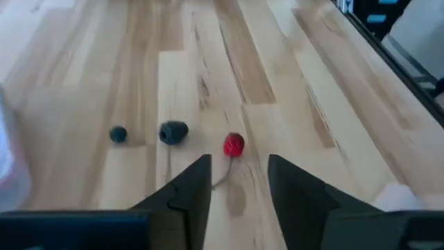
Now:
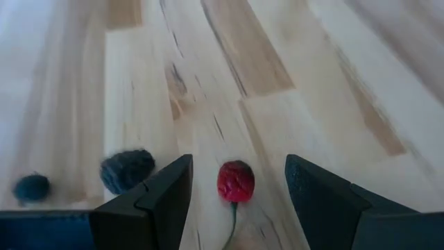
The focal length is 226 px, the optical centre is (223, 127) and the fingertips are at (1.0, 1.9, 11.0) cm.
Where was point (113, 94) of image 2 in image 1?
[163, 89]
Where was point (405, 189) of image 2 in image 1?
[329, 166]
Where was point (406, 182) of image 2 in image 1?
[331, 163]
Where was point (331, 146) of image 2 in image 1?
[292, 138]
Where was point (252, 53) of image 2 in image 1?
[253, 79]
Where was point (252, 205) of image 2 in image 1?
[241, 160]
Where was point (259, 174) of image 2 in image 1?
[247, 145]
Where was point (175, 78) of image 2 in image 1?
[202, 86]
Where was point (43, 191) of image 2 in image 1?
[123, 138]
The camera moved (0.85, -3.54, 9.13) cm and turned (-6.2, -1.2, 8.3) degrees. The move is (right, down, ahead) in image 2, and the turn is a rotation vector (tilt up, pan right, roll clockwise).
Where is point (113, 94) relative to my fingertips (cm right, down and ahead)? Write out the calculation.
Match in image 1: (163, 89)
Lens distortion: small
With the camera's turn undone = (163, 89) rotated by (6.2, 1.2, -8.3) degrees = (160, 73)
Disparity in x = 160 - 113 = 47 px
Pixels from centre = 160 - 223 = -63 px
Depth = (focal length * move right - pixels from centre * move ahead) / disparity = (226 * 0.85 - (-63) * 9.13) / 47 = (192.1 - (-575.19)) / 47 = 767.29 / 47 = 16.3 cm
Right of the camera = (x - centre x) * depth / focal length = (113 - 223) * 16.3 / 226 = -7.9 cm
Down from the camera = (y - centre y) * depth / focal length = (94 - 127) * 16.3 / 226 = -2.4 cm
Offset = (right, down, depth) - fingertips = (-7.9, -2.4, 16.3) - (1.0, 1.9, 11.0) = (-8.9, -4.3, 5.3) cm
Between the fingers? no
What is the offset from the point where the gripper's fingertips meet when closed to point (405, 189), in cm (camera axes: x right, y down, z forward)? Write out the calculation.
Match in image 1: (329, 166)
Lens distortion: small
With the camera's turn undone = (329, 166) rotated by (6.2, 1.2, -8.3) degrees = (337, 126)
Disparity in x = 337 - 405 = -68 px
Pixels from centre = 337 - 223 = 114 px
Depth = (focal length * move right - pixels from centre * move ahead) / disparity = (226 * 0.85 - 114 * 9.13) / (-68) = (192.1 - 1040.82) / (-68) = -848.72 / (-68) = 12.5 cm
Right of the camera ~ 10.2 cm
Down from the camera ~ 3.5 cm
Offset = (right, down, depth) - fingertips = (10.2, 3.5, 12.5) - (1.0, 1.9, 11.0) = (9.2, 1.6, 1.5) cm
Between the fingers? no
